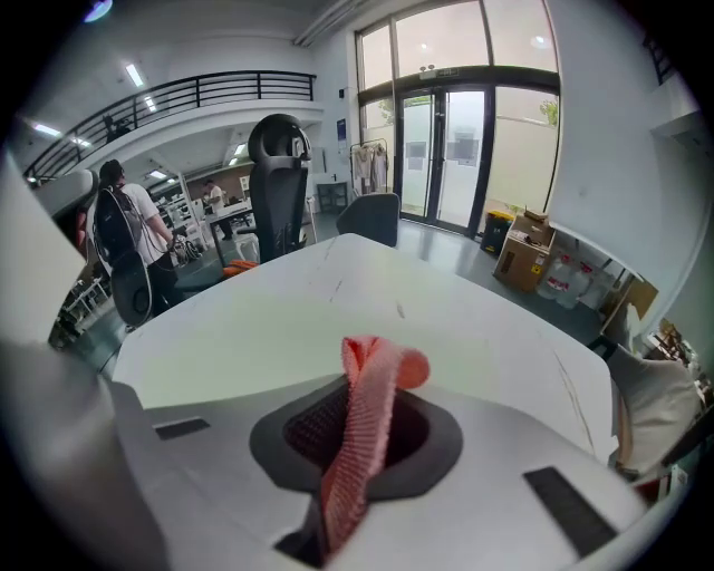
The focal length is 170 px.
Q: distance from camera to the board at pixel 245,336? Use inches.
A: 9 in
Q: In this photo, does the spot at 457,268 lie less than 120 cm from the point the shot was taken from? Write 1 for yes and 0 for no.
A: 0
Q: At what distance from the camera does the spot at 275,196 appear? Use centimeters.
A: 44 cm
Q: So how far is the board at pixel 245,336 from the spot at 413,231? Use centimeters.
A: 304 cm
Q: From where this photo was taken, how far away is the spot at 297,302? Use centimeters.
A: 27 cm
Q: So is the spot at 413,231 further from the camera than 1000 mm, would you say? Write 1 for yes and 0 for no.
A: 1
